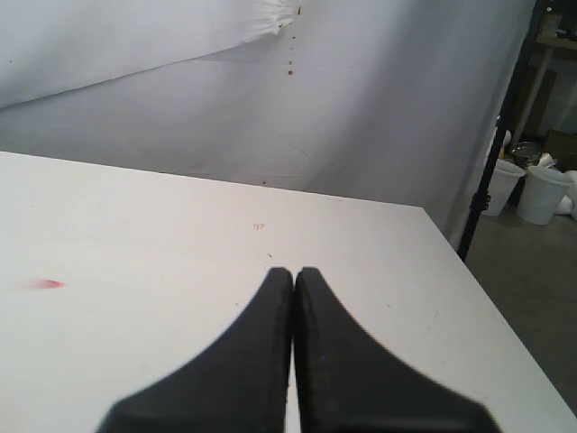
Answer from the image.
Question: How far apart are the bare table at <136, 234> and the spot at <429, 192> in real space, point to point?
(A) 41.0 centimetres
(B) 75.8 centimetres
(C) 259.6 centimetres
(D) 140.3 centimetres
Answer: B

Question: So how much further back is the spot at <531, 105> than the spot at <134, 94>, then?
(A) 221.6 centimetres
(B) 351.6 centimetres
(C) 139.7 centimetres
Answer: A

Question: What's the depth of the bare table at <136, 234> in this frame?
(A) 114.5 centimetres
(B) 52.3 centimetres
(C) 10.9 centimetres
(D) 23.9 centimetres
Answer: B

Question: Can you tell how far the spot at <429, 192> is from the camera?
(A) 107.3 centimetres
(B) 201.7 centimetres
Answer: A

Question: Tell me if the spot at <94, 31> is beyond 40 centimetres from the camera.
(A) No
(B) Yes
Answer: B

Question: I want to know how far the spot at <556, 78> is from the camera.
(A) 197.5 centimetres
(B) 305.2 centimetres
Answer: B

